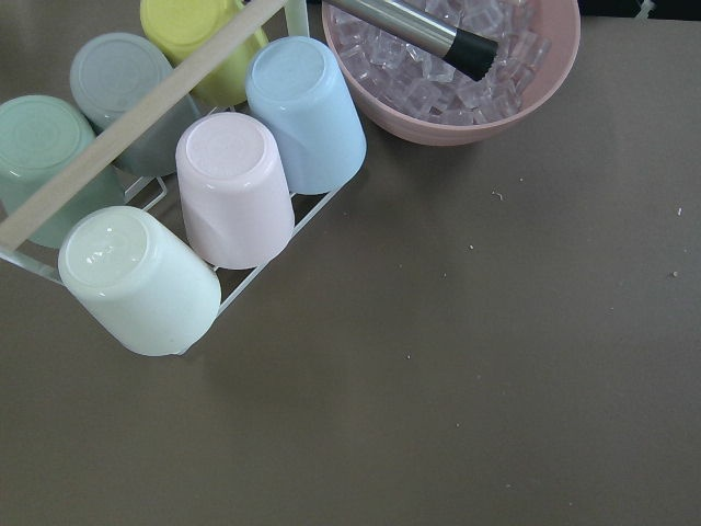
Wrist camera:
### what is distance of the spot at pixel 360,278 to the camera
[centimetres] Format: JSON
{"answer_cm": 43.5}

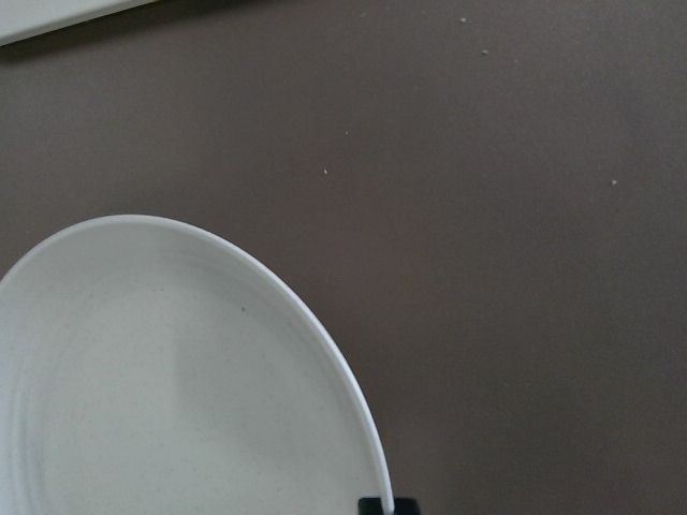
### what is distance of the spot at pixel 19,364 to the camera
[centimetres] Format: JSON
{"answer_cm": 21.9}

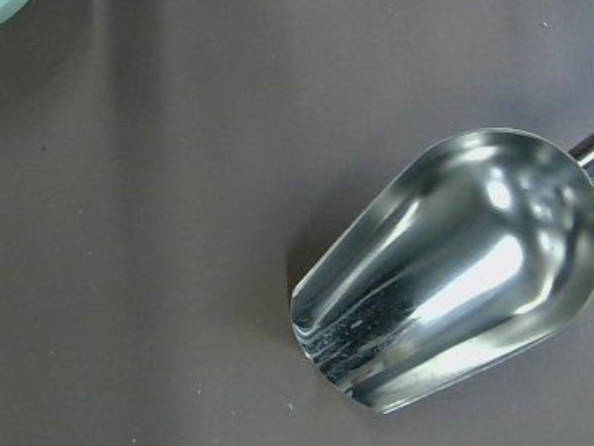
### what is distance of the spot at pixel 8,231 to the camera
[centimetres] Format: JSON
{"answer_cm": 35.5}

